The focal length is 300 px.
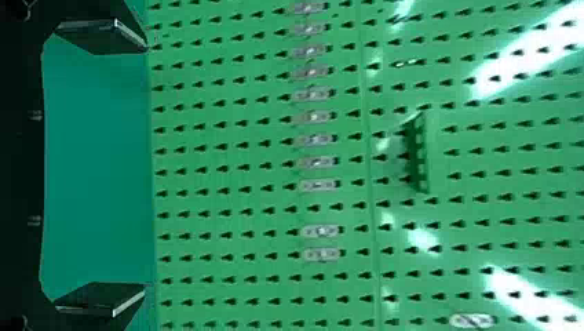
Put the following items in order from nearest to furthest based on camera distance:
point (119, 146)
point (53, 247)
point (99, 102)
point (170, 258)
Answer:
point (53, 247) < point (99, 102) < point (119, 146) < point (170, 258)

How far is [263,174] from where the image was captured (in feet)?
2.195

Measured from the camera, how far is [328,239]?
2.125 ft

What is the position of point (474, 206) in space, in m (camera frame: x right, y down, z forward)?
(0.379, 0.079, 0.618)

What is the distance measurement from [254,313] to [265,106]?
46.4 cm

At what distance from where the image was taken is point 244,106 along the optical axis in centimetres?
67.9

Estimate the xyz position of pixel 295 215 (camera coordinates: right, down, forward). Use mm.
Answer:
(4, 105, 658)

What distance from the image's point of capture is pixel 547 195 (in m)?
0.604

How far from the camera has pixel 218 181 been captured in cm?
68.0

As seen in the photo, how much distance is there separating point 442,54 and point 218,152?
1.766 ft

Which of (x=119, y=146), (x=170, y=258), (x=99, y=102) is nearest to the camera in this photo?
(x=99, y=102)

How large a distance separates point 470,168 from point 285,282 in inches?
18.25

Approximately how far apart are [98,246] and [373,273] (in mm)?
557

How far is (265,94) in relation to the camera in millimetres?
675

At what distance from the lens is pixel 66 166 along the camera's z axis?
1.707 ft

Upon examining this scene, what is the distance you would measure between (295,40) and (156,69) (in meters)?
0.338

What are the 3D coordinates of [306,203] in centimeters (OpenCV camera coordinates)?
(2.9, 7.7, 65.7)

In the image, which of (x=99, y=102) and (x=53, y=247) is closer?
(x=53, y=247)

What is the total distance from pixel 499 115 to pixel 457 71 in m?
0.126

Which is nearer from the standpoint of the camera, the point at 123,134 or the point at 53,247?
the point at 53,247

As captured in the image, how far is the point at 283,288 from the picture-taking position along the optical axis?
65.5 centimetres

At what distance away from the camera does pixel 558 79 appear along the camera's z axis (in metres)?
0.610

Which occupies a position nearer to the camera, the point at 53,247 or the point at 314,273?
the point at 53,247
